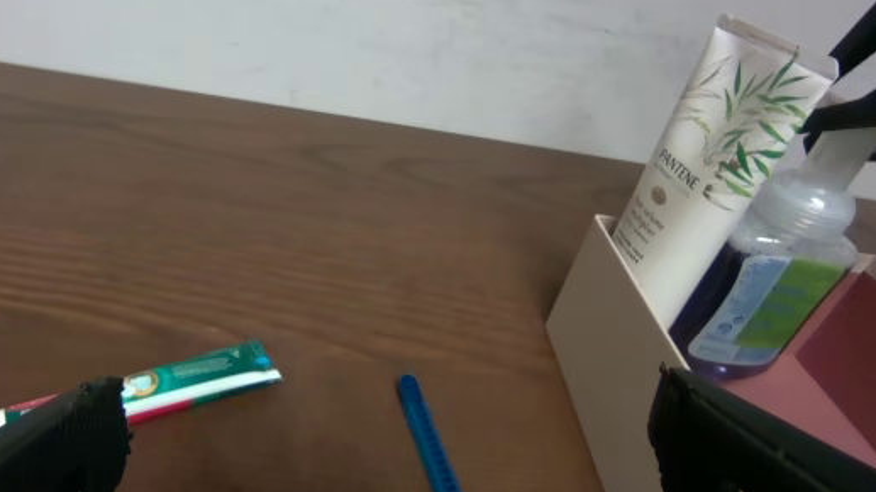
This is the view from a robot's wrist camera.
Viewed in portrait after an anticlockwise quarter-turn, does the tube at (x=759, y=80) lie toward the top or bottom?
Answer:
Top
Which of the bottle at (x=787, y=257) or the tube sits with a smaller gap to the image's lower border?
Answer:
The bottle
